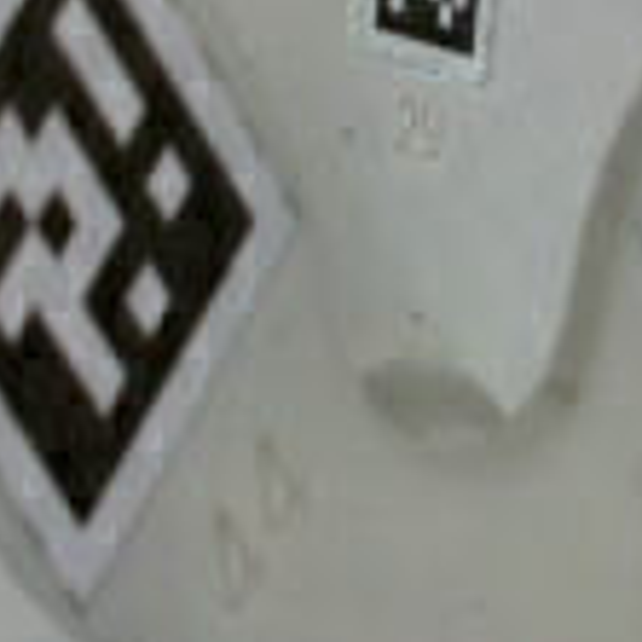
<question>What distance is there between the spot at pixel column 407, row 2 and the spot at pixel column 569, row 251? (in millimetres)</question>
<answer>43 mm</answer>
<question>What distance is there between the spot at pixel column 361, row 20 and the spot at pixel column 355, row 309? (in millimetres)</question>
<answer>32 mm</answer>
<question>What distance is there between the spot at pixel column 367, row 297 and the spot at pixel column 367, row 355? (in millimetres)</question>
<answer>7 mm</answer>
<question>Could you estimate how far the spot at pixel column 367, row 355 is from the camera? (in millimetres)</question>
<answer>182 mm</answer>
